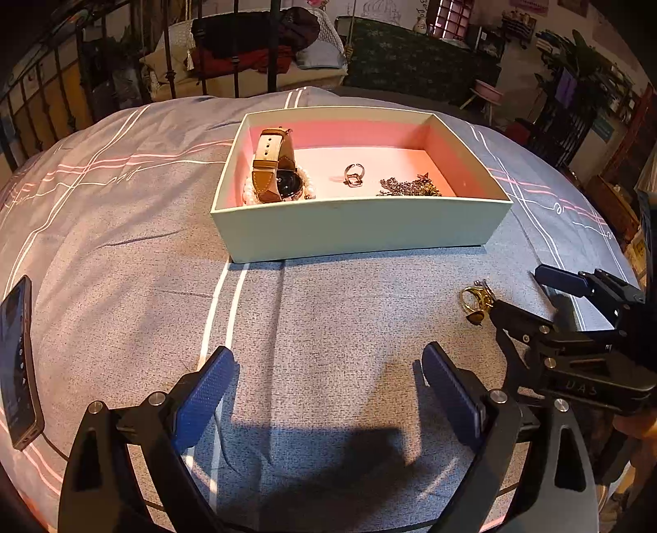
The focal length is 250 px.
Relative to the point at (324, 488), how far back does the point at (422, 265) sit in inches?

3.2

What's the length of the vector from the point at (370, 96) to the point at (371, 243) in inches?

87.2

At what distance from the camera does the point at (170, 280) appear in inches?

5.7

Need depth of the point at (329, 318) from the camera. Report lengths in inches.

5.6

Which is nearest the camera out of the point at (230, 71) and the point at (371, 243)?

point at (371, 243)

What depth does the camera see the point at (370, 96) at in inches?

68.4

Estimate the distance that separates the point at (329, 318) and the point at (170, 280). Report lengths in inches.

4.3

